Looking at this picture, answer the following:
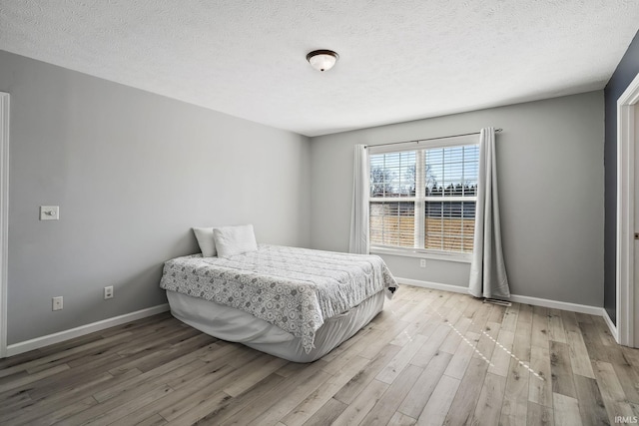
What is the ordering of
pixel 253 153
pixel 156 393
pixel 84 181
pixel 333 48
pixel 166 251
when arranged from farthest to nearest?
1. pixel 253 153
2. pixel 166 251
3. pixel 84 181
4. pixel 333 48
5. pixel 156 393

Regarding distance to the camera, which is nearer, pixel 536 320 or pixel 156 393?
pixel 156 393

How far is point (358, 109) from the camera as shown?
13.2ft

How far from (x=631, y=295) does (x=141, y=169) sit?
15.3 ft

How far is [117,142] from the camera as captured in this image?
3164 millimetres

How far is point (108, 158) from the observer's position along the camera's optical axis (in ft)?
10.2

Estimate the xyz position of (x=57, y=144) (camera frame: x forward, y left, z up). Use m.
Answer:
(2.77, 2.30, 0.61)

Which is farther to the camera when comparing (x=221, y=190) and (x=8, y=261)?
(x=221, y=190)

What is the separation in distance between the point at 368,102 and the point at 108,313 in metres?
3.60

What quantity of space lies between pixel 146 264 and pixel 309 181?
3.04 meters

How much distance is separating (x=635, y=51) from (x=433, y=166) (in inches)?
92.6

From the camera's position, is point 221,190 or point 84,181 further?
point 221,190

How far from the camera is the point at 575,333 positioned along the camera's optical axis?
9.66ft

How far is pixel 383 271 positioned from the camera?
347 centimetres

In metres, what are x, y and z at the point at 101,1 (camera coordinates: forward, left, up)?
(1.91, 1.32, 1.28)

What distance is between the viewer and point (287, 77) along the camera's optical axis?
119 inches

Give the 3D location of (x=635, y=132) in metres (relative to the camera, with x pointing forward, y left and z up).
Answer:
(2.60, -2.61, 0.67)

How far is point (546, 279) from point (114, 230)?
4.78 metres

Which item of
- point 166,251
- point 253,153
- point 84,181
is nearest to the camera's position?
point 84,181

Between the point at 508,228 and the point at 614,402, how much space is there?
226 cm

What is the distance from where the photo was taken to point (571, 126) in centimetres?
351

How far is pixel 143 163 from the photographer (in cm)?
337

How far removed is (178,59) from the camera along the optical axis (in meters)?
2.66
